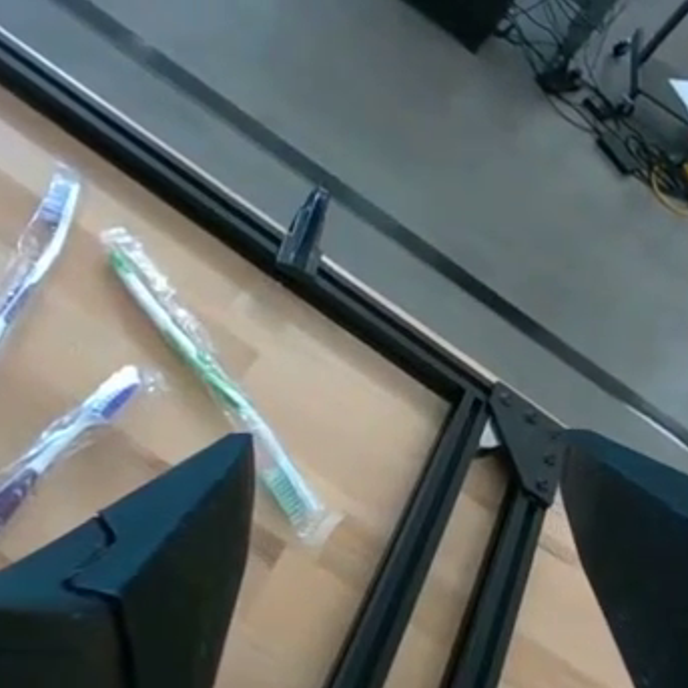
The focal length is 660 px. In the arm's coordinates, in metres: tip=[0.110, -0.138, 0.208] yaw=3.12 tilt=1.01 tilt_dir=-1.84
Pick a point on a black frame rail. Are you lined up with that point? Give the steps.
Black frame rail: at (496, 422)
Spot straight below the gripper: (192, 669)
Gap right in the image ≈ 0.161 m
Gap up in the image ≈ 0.148 m
Image right, in the arm's axes = (cos(yaw), sin(yaw)) = (cos(3.12), sin(3.12)) = (-1.000, 0.022)
Image up, in the arm's axes = (-sin(yaw), cos(yaw)) = (-0.022, -1.000)
Move = gap right × image right + gap up × image up = 0.161 × (-1.000, 0.022) + 0.148 × (-0.022, -1.000) = (-0.164, -0.144) m
Goal = tip + move = (0.110, -0.138) + (-0.164, -0.144) = (-0.054, -0.282) m
Distance to move = √((-0.164)² + (-0.144)²) = 0.218 m
Lined up (within 0.02 m)? 0.218 ≥ 0.02, so no
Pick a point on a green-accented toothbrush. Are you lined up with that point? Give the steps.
Green-accented toothbrush: at (313, 520)
Spot straight below the gripper: (192, 669)
Gap right in the image ≈ 0.050 m
Gap up in the image ≈ 0.073 m
Image right, in the arm's axes = (cos(yaw), sin(yaw)) = (cos(3.12), sin(3.12)) = (-1.000, 0.022)
Image up, in the arm's axes = (-sin(yaw), cos(yaw)) = (-0.022, -1.000)
Move = gap right × image right + gap up × image up = 0.050 × (-1.000, 0.022) + 0.073 × (-0.022, -1.000) = (-0.052, -0.072) m
Goal = tip + move = (0.110, -0.138) + (-0.052, -0.072) = (0.058, -0.210) m
Distance to move = √((-0.052)² + (-0.072)²) = 0.089 m
Lined up (within 0.02 m)? 0.089 ≥ 0.02, so no
